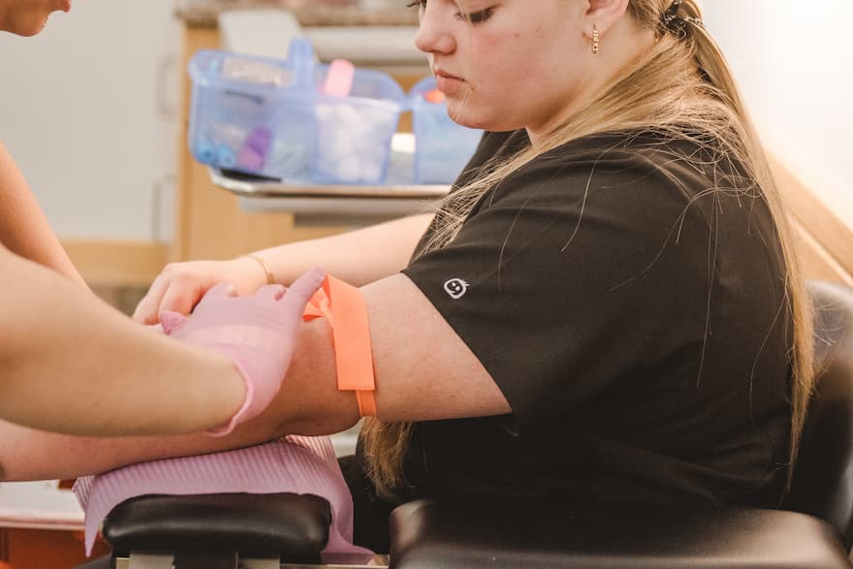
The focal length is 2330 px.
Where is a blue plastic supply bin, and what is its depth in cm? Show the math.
Position in the image: (291, 117)
Opposite edges: (190, 103), (393, 134)
Apparent size = √((393 − 190)² + (134 − 103)²) = 205 px
True size ≈ 19.2 cm
Distance = focal length × true size ÷ apparent size = 2330 × 19.2 ÷ 205 = 218.2 cm
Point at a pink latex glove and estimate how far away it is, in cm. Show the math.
Position in the image: (247, 335)
Opposite edges: (206, 432), (315, 268)
Apparent size = √((315 − 206)² + (432 − 268)²) = 197 px
True size ≈ 13.0 cm
Distance = focal length × true size ÷ apparent size = 2330 × 13.0 ÷ 197 = 153.8 cm
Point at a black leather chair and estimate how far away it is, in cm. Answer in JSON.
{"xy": [610, 526], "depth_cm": 148.0}
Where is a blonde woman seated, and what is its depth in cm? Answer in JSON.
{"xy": [531, 243], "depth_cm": 153.1}
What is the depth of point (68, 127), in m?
3.974
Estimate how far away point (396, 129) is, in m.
2.216
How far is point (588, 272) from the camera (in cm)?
151.9
